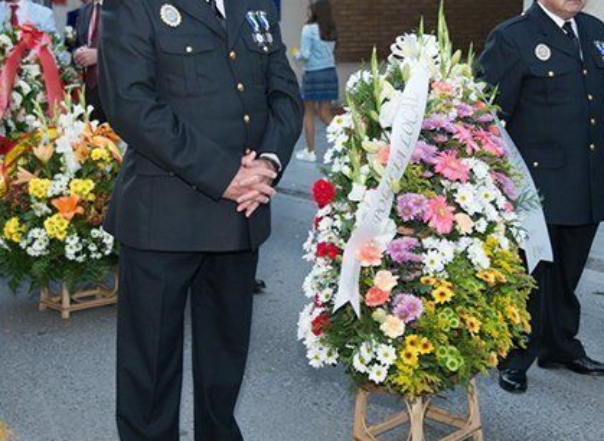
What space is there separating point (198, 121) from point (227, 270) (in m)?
0.59

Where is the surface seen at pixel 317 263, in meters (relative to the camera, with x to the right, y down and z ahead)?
(0.06, 0.17, 4.50)

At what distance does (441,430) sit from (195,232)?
1.68 metres

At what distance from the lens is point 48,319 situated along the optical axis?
6.67 meters

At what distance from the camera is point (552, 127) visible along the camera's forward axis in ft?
17.4

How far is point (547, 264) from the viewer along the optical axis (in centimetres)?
539

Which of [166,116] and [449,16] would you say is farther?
[449,16]

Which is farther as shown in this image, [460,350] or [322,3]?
[322,3]

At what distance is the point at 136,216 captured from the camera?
3880 millimetres

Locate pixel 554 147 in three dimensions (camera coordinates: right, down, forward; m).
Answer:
(1.18, -0.34, 5.29)

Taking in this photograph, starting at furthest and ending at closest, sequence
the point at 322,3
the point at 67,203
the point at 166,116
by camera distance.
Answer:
1. the point at 322,3
2. the point at 67,203
3. the point at 166,116

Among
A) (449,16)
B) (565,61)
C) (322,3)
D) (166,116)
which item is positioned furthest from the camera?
(449,16)

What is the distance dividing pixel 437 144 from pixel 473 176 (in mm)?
187

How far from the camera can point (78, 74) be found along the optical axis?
8.33 m

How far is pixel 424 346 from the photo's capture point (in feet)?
13.9

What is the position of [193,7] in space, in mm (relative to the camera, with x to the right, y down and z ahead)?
(-372, -732, 3818)

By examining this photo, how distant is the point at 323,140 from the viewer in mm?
13939

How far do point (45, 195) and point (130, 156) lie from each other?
267 cm

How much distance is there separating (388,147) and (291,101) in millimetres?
440

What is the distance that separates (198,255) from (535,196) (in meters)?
1.58

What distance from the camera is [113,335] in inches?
249

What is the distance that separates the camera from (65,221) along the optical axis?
6.45 m

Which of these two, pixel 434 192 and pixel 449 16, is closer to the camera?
pixel 434 192
